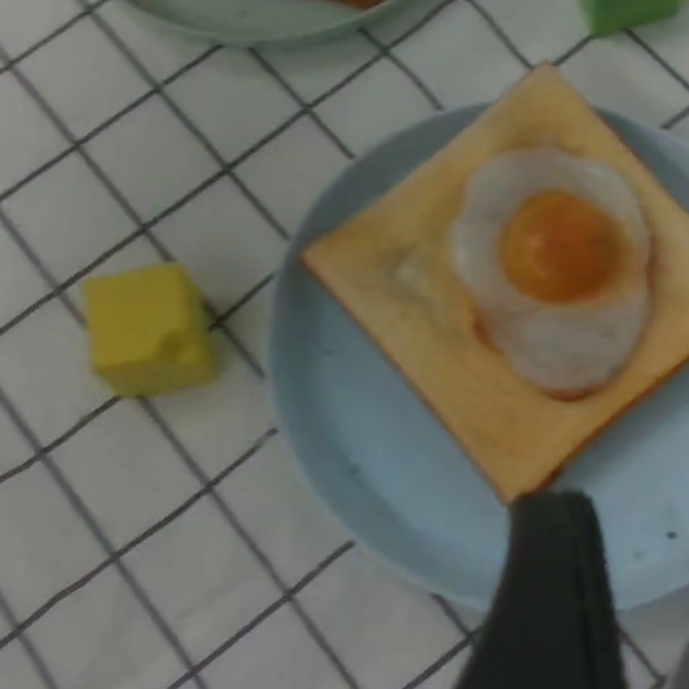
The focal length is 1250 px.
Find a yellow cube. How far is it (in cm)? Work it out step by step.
Position in the image: (145, 306)
Opposite edges: (135, 270), (158, 392)
Apparent span = √((158 - 135)² + (392 - 270)²) = 124 px
Physical span ≈ 4.5 cm
Depth = focal length × physical span / apparent span = 1250 × 4.5 / 124 = 45.4 cm
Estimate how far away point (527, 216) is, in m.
0.424
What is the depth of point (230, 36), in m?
0.498
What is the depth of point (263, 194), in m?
0.482
